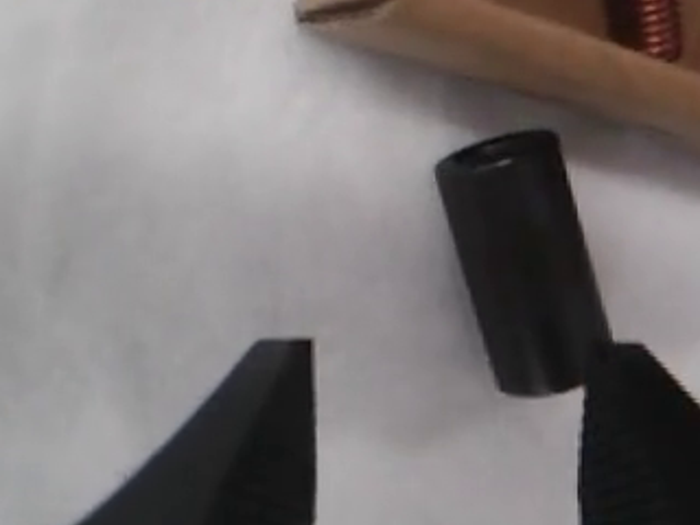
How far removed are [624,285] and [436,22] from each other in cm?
7.8

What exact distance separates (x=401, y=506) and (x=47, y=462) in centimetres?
5.0

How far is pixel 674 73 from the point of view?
0.350ft

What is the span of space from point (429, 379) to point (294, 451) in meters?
0.056

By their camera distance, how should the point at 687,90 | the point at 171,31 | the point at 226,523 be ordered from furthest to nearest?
1. the point at 171,31
2. the point at 687,90
3. the point at 226,523

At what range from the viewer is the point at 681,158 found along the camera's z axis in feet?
0.537

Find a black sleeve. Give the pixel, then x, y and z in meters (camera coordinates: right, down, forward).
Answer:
(526,263), at (0.024, 0.000, 0.145)

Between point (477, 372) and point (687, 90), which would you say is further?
point (477, 372)

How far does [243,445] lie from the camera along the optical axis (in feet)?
0.309

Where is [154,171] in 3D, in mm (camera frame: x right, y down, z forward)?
(-26, -12, 148)

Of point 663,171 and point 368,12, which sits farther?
point 663,171

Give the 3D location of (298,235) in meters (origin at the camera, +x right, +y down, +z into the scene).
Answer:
(-0.007, -0.004, 0.153)

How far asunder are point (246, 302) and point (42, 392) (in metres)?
0.028

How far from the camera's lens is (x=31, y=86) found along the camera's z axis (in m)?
0.142

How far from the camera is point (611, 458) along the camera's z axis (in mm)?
104

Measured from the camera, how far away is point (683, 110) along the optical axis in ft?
0.353

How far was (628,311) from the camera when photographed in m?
0.167

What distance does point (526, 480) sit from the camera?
0.550ft

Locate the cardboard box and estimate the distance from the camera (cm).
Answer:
(661, 90), 10.6 cm
